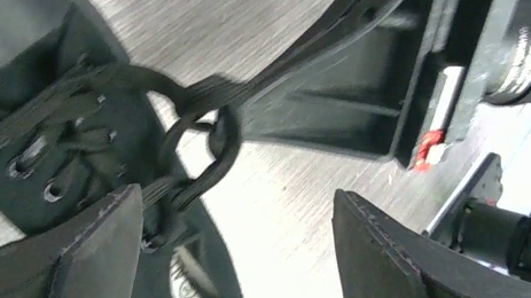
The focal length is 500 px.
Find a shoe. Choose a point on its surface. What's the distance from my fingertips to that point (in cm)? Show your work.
Where the fingertips would meet: at (233, 196), depth ≈ 14.9 cm
Shoe: at (13, 87), depth ≈ 17.8 cm
Ahead = object depth - fingertip depth = 17.8 - 14.9 = 2.9 cm
Right of the fingertips ≈ -8.0 cm
Down from the fingertips ≈ -3.6 cm
Total distance = √(ahead² + right² + down²) = √(2.9² + (-8.0)² + (-3.6)²) = 9.2 cm
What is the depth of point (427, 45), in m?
0.199
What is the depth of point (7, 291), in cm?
7.1
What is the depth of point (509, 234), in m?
0.510
